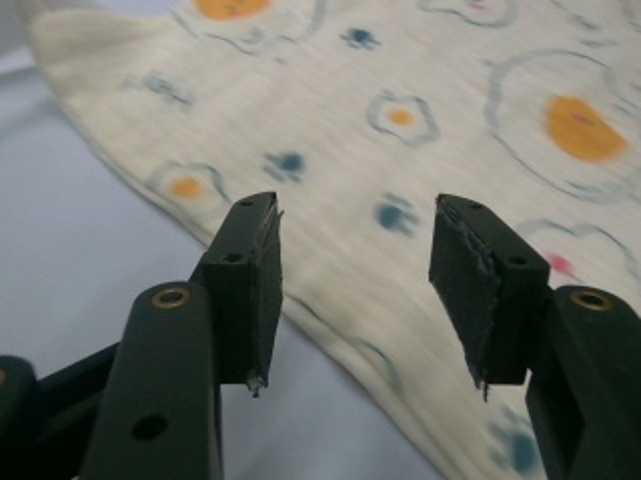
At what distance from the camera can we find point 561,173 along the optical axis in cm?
17.6

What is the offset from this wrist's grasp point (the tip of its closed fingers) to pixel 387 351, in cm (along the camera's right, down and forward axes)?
(0.9, 3.2, 2.2)

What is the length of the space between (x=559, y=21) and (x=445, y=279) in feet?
0.693

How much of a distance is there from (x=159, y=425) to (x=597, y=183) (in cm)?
18.7

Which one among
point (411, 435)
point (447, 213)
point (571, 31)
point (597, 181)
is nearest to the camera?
point (447, 213)

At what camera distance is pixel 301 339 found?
0.442 ft

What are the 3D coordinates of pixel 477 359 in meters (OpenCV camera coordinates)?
(0.030, 0.023, 0.083)

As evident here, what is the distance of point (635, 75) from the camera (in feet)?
0.700

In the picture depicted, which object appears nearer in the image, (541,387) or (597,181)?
(541,387)

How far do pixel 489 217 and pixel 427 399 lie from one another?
0.208 ft

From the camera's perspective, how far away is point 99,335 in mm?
130

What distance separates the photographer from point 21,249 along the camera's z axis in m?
0.142

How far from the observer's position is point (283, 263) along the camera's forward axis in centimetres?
14.7

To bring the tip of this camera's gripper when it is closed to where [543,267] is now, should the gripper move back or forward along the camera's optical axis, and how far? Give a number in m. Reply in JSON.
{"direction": "back", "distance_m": 0.038}

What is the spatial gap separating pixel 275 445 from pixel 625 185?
169mm

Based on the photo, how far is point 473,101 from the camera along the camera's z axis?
194 mm

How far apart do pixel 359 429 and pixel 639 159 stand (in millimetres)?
166

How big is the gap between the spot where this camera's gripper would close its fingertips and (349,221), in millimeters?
46

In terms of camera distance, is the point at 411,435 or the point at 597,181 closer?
the point at 411,435

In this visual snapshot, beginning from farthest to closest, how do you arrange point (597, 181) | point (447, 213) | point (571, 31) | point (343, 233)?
point (571, 31) > point (597, 181) > point (343, 233) > point (447, 213)

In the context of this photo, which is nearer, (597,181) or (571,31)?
(597,181)

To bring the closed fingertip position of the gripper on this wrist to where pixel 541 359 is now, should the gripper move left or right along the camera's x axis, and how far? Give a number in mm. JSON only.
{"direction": "right", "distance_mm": 26}

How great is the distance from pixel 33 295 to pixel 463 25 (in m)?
0.226

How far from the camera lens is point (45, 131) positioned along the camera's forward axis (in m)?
0.168

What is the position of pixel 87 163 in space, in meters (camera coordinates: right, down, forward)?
(-0.087, -0.029, 0.162)

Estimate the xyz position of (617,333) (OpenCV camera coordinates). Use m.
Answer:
(0.044, 0.014, 0.063)

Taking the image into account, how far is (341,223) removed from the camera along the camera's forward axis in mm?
156
